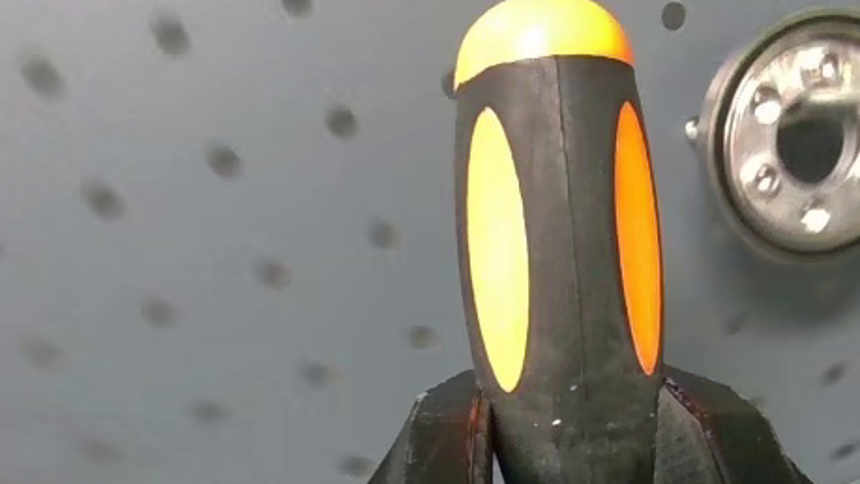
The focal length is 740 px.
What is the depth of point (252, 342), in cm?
17.3
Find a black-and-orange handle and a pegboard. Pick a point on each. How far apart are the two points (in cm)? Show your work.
Black-and-orange handle: at (561, 259), depth ≈ 8.4 cm
Pegboard: at (182, 314), depth ≈ 16.8 cm
Difference across the image ≈ 7.9 cm
Depth difference = 16.8 - 8.4 = 8.4 cm
Distance = sqrt(difference across the image^2 + depth difference^2) = sqrt(7.9^2 + 8.4^2) = 11.5 cm
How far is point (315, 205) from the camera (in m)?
0.16
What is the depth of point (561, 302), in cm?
8.5
